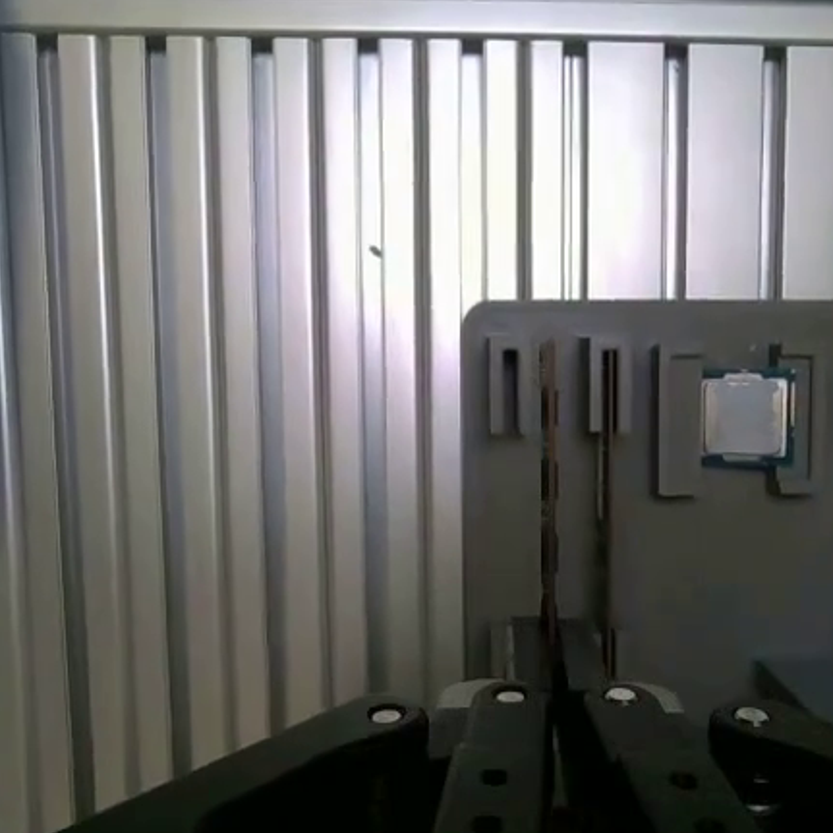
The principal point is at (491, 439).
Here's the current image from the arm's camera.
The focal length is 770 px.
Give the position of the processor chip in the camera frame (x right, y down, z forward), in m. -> (0.096, -0.013, 0.288)
